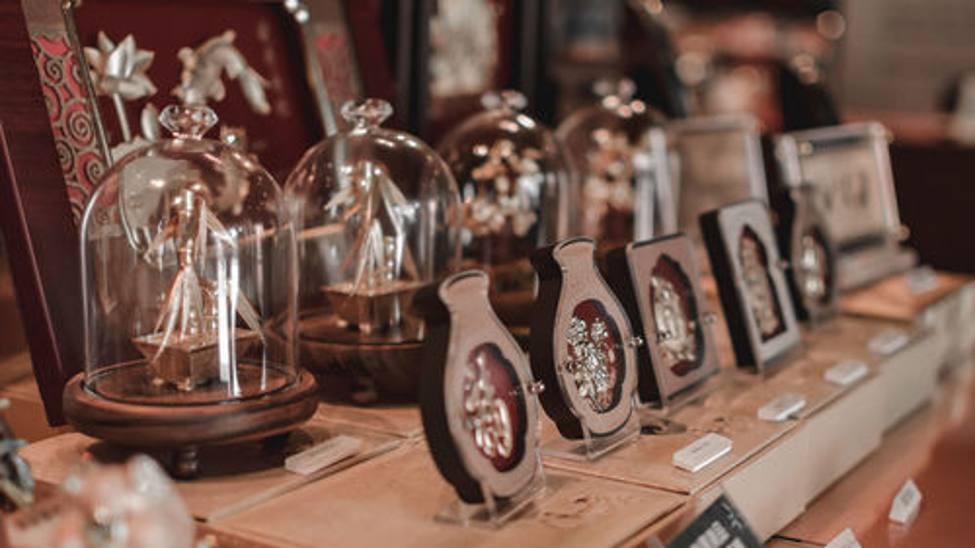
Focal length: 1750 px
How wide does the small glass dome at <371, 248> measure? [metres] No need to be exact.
Roughly 0.12 m
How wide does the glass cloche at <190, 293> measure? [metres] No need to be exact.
Roughly 0.13 m
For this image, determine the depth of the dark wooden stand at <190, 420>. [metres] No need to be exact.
Roughly 1.04 m
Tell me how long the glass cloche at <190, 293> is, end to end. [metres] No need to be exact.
Roughly 0.22 m
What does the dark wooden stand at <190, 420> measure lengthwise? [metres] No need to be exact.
Roughly 0.14 m
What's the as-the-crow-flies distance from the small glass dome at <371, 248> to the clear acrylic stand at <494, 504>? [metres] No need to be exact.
Roughly 0.32 m
